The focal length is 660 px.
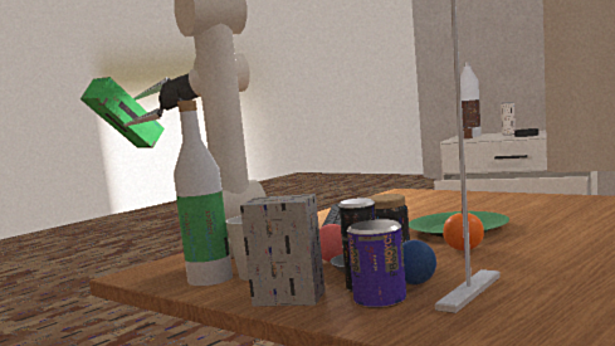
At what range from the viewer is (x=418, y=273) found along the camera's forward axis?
0.938 m

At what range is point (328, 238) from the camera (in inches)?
43.95

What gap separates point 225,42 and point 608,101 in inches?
27.61

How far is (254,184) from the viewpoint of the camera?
1.287 meters

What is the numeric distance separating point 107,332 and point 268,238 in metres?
2.035

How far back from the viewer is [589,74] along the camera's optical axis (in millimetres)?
759

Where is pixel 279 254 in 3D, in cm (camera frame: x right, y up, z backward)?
(-3.9, -11.6, -92.4)

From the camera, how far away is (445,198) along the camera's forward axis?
5.419 feet

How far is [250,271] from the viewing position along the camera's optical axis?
36.94 inches

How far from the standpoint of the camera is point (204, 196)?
3.498ft

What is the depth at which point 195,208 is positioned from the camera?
106.6 cm

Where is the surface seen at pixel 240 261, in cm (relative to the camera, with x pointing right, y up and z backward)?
(-11.0, -14.6, -108.2)

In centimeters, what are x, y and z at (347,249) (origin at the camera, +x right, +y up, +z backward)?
(5.8, -11.2, -95.0)

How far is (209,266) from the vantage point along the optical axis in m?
1.078
